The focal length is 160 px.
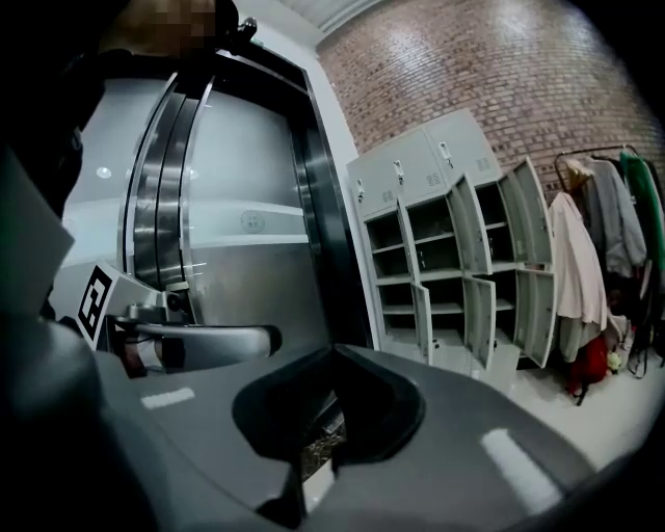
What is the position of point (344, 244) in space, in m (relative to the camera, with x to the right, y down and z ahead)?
(0.062, -0.113, 0.910)

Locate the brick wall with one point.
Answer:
(498, 61)

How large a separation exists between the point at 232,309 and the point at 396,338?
3.303ft

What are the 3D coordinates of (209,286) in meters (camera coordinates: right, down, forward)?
(-0.495, 0.088, 0.527)

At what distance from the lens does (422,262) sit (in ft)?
3.286

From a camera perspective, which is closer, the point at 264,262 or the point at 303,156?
the point at 264,262

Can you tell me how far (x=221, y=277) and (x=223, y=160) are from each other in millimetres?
587

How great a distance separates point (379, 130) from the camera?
3.923 feet

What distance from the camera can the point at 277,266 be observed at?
78.0 centimetres

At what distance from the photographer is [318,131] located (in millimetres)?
918

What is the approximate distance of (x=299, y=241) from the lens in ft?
2.994

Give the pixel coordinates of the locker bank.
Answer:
[443,240]

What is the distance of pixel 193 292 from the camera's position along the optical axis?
18.77 inches

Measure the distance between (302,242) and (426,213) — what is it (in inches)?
31.80

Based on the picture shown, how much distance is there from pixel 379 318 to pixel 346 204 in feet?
2.653

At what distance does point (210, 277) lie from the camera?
1.754 ft

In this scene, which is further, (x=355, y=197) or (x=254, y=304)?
(x=355, y=197)

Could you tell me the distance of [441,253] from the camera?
0.923 meters
